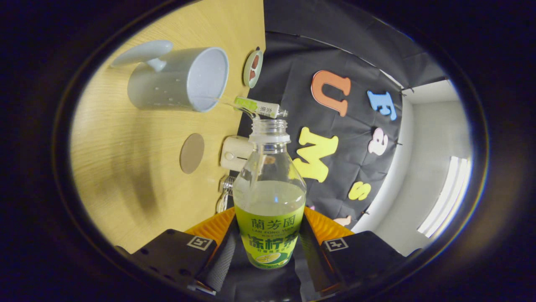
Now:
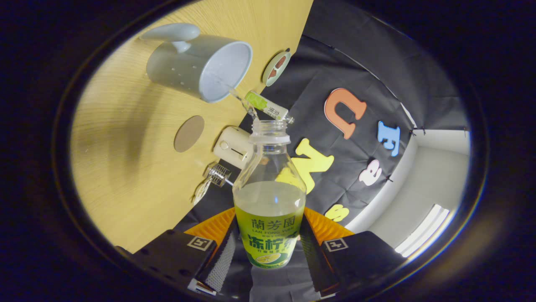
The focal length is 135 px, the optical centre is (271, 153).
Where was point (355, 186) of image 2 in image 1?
[367, 159]
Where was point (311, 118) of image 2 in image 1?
[303, 106]
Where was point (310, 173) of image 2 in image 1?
[320, 159]
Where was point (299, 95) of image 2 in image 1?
[284, 88]
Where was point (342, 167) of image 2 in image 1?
[348, 144]
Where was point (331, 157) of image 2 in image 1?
[335, 137]
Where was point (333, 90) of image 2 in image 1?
[314, 75]
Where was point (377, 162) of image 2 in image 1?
[380, 129]
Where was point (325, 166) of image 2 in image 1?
[332, 148]
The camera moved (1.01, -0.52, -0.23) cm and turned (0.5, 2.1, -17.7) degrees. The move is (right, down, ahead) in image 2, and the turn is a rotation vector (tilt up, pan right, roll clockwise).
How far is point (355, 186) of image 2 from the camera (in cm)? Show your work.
Same point in image 1: (367, 159)
Lens distortion: too large to triangulate
Depth ≈ 93.1 cm
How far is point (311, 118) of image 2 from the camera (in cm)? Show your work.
Same point in image 1: (303, 106)
Lens distortion: too large to triangulate
Depth ≈ 73.1 cm
